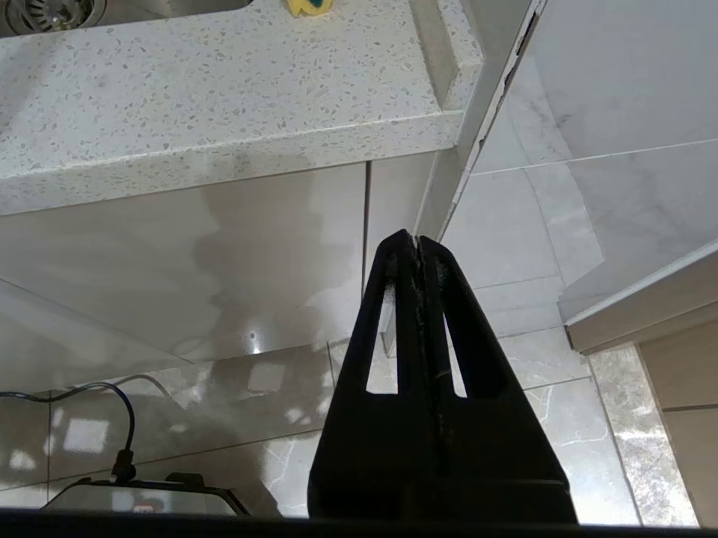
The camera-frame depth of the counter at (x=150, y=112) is 28.7 centimeters.
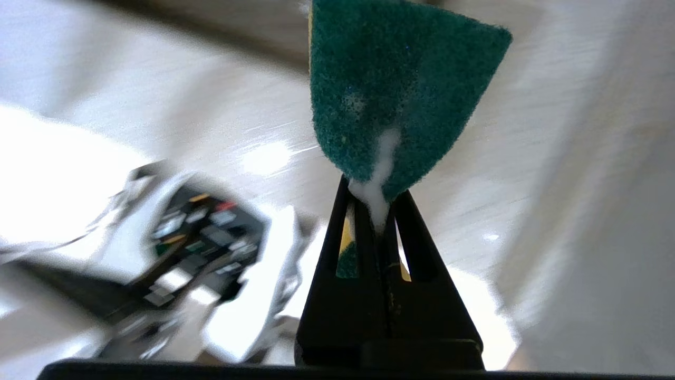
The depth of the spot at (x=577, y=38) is 21.4 centimeters.
